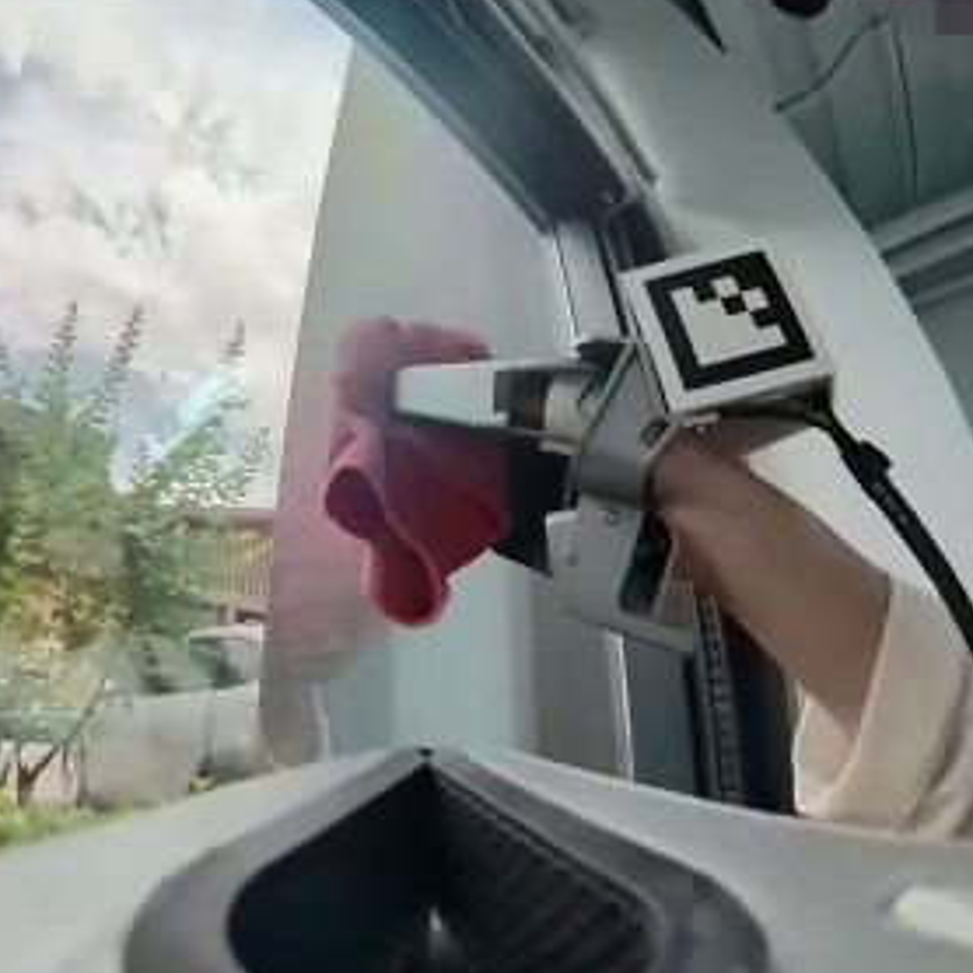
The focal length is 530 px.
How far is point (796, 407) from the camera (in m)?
0.180
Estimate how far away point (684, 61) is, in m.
0.705
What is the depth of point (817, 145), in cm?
143.7
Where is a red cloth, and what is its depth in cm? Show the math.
Pixel: (418, 498)
Edge pixels: (414, 323), (414, 624)
Apparent span = 624 − 323 = 301 px
Physical span ≈ 15.8 cm
Depth = focal length × physical span / apparent span = 530 × 15.8 / 301 = 27.8 cm
